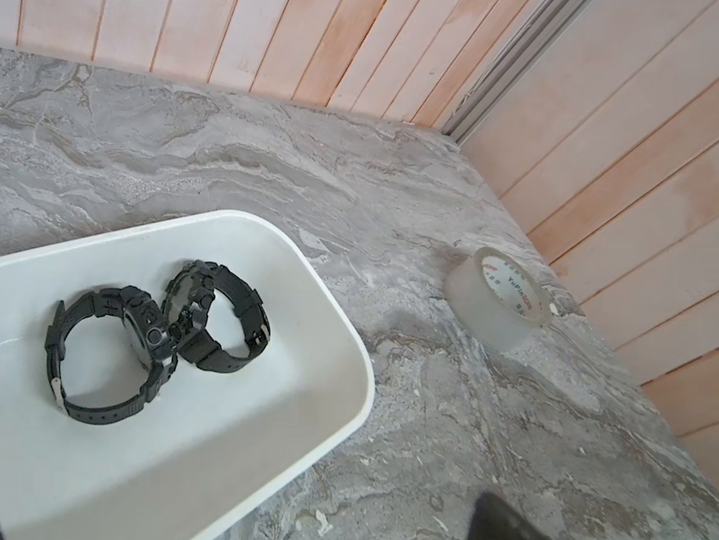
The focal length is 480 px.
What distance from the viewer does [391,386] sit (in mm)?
425

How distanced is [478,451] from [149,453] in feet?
0.93

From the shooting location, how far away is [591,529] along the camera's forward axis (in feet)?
1.56

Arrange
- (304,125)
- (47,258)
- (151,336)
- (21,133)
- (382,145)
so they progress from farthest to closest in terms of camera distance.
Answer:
(382,145) → (304,125) → (21,133) → (151,336) → (47,258)

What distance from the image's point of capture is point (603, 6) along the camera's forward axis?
72.8 centimetres

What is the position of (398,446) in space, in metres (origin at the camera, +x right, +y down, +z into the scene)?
(0.025, 0.127, 0.392)

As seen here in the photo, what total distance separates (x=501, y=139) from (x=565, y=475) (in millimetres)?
495

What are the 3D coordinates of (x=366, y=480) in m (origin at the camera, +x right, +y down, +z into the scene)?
(0.000, 0.139, 0.356)

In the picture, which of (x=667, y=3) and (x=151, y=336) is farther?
(x=667, y=3)

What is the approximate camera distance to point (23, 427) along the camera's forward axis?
22.7 centimetres

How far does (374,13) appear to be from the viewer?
1.981 feet

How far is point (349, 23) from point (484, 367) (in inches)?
15.89

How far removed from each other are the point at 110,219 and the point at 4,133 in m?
0.11

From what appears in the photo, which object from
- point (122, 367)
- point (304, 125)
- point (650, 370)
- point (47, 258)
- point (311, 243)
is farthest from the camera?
point (650, 370)

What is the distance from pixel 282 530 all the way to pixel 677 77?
682mm

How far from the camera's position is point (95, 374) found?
0.869 feet

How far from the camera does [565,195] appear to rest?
778 millimetres

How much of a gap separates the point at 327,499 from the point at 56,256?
0.743 feet

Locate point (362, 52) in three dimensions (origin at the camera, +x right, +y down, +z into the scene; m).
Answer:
(-0.001, -0.268, 0.640)

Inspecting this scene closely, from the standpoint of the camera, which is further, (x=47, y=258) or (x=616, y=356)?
(x=616, y=356)

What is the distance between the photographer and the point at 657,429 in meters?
0.64

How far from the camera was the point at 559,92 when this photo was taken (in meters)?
0.77

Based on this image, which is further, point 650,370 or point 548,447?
point 650,370
